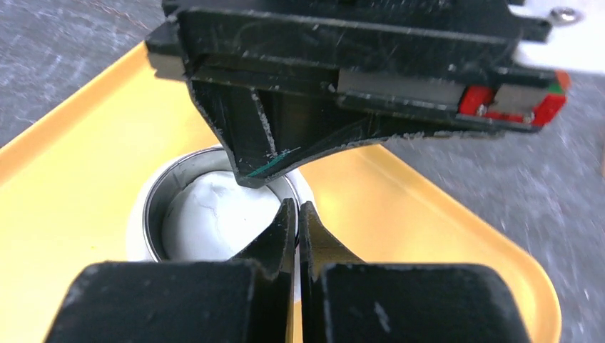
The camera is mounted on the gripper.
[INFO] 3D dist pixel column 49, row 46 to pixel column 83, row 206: 10 cm
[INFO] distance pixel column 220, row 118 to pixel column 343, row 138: 5 cm
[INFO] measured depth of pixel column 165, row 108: 19 cm
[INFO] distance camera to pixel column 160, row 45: 7 cm
